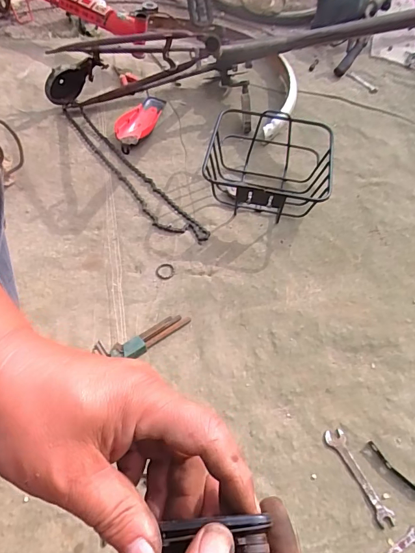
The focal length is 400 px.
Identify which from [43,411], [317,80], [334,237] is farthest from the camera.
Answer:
[317,80]

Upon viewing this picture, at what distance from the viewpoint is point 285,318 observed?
758 millimetres

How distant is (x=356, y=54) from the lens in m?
1.081

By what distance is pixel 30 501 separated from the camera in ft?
1.951

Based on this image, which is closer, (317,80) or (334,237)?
(334,237)

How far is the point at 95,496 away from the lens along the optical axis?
0.183 metres

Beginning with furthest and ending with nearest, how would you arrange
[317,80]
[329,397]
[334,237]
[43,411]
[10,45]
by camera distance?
[10,45], [317,80], [334,237], [329,397], [43,411]

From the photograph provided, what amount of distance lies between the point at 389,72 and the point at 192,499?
1.246m

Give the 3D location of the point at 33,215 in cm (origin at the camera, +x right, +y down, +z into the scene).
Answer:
(-38.4, -13.4, 88.1)

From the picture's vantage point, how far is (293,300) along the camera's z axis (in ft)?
2.564

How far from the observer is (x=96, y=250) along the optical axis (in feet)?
2.712

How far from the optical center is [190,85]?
1075 millimetres

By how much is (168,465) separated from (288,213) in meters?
0.717

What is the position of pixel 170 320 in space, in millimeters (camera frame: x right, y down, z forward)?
(-69, 83, 753)

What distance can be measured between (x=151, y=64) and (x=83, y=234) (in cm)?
60.7

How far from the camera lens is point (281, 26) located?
1.177m

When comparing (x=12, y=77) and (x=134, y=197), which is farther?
(x=12, y=77)

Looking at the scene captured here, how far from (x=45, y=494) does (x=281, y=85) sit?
111.5cm

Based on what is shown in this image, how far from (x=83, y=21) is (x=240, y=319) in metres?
1.043

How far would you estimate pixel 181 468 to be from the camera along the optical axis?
0.735 feet

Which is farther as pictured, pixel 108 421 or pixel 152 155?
pixel 152 155

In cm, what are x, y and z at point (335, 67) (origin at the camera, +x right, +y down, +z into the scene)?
(35.2, -57.2, 109.3)

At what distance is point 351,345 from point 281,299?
15.3 cm
